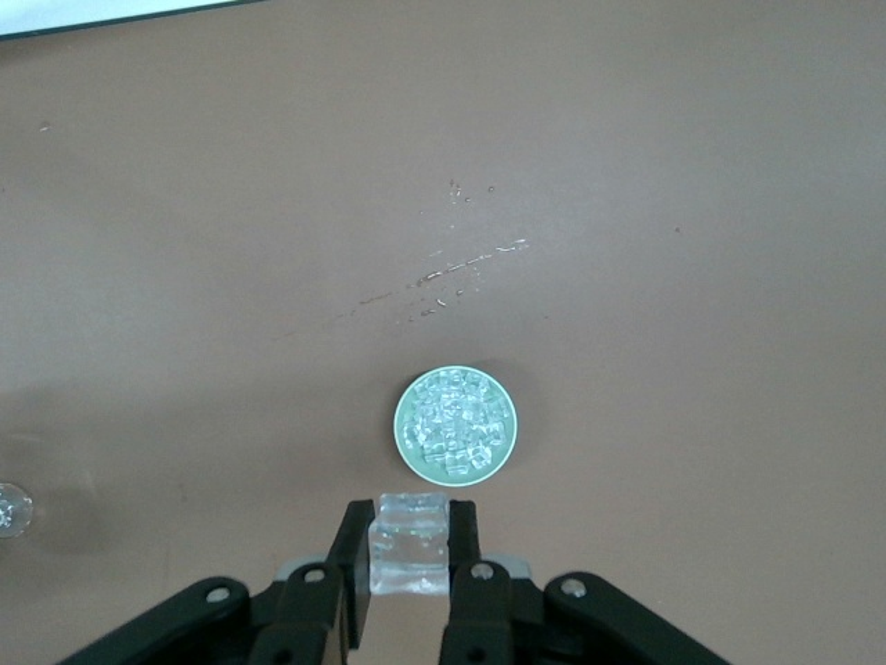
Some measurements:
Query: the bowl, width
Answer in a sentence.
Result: The physical width of the bowl comes out to 138 millimeters.
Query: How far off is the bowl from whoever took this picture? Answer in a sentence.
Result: Relative to the camera, the bowl sits at a depth of 591 millimeters.
